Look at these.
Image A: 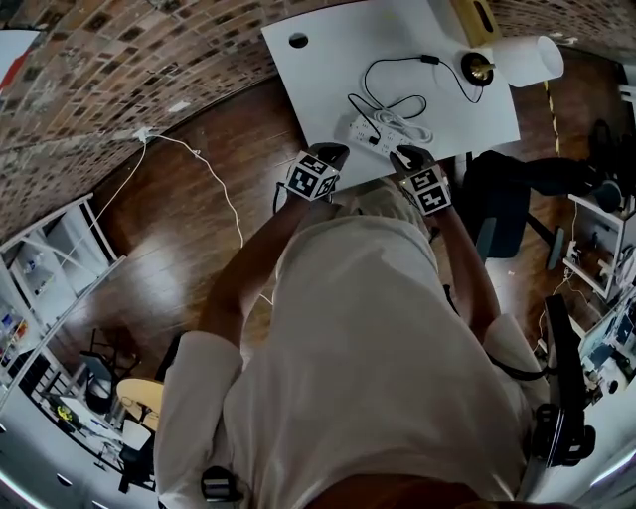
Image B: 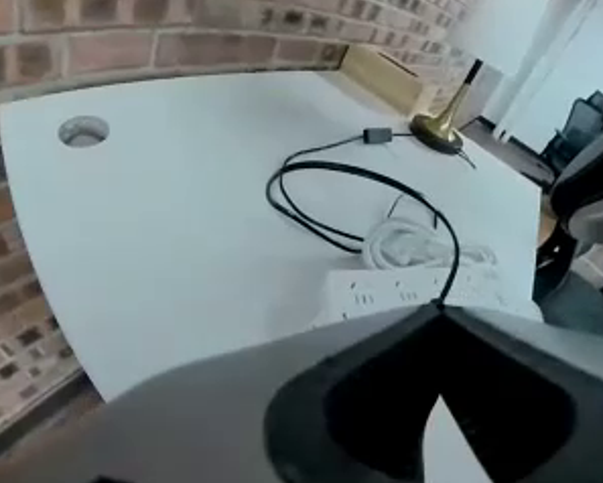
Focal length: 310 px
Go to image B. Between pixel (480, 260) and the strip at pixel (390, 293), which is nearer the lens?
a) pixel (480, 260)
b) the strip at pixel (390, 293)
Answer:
b
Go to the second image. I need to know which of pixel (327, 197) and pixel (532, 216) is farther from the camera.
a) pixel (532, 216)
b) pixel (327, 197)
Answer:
a
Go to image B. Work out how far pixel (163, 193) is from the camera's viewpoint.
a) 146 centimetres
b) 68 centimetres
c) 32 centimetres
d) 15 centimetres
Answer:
c
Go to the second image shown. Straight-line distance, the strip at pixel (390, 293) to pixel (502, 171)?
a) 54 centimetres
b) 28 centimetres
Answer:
a
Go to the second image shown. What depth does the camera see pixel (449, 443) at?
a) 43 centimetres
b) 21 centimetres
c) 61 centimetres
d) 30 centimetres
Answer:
b
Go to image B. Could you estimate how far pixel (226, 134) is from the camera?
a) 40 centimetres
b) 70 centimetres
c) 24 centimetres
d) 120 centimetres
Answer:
a
